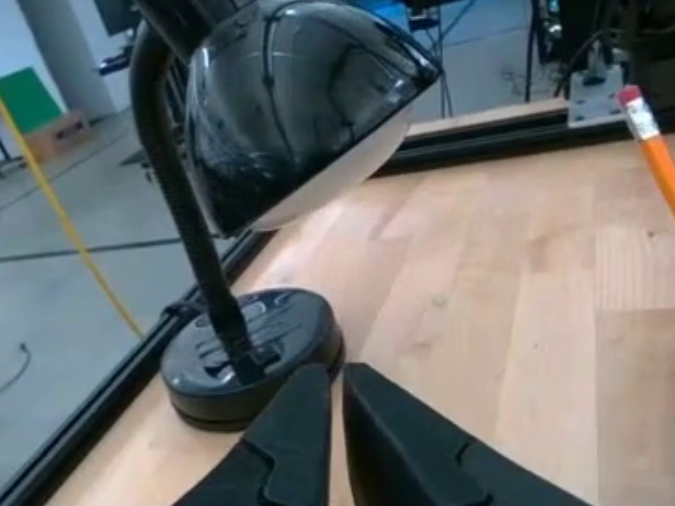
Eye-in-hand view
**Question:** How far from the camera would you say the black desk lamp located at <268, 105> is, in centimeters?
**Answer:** ~26.0 cm

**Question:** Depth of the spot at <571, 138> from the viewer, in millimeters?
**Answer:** ~615 mm

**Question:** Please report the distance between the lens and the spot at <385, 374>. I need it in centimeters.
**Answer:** ~38.1 cm

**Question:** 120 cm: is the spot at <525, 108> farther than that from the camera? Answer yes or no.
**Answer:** no

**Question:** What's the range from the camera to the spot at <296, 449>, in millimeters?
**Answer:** ~70 mm

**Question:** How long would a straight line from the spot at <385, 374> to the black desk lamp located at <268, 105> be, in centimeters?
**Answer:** ~19.5 cm

